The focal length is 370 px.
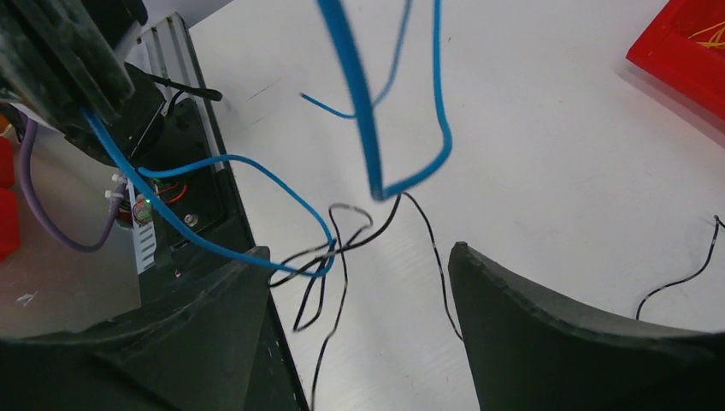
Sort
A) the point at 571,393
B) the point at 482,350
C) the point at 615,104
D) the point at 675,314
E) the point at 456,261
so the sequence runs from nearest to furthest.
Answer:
the point at 571,393
the point at 482,350
the point at 456,261
the point at 675,314
the point at 615,104

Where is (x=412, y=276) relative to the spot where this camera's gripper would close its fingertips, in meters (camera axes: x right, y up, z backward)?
(0.041, -0.037, -0.148)

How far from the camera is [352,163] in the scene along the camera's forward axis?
0.358m

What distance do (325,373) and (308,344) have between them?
0.027 m

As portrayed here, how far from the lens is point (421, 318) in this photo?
0.282 meters

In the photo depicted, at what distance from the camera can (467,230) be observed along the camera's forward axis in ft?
0.981

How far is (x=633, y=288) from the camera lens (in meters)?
0.249

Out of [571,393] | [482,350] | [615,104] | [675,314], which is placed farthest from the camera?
[615,104]

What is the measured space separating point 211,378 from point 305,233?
0.254 metres

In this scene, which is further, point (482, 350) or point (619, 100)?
point (619, 100)

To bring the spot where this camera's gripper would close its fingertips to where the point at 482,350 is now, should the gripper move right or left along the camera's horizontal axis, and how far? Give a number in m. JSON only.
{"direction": "right", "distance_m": 0.037}

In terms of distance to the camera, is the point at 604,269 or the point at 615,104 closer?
the point at 604,269

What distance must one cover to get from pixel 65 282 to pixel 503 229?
0.478 m

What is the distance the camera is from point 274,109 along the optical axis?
0.421 meters

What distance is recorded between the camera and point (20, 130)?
1.871 ft

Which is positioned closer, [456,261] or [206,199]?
[456,261]

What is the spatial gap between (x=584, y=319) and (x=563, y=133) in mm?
278

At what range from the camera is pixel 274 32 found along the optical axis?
47.7 cm

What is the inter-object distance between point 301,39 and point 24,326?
462mm

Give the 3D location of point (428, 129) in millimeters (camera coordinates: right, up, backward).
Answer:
(62, 74, -348)

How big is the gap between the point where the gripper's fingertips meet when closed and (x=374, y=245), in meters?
0.169

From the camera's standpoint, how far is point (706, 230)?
0.250 meters

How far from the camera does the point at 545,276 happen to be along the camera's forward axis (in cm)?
26.9

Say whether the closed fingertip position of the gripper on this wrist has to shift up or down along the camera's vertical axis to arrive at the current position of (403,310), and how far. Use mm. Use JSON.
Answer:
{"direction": "down", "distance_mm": 62}

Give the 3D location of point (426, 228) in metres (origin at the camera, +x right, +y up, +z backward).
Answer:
(0.053, -0.016, -0.310)

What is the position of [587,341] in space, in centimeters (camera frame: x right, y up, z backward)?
(3.6, -2.1, -5.9)

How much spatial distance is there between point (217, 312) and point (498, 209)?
252mm
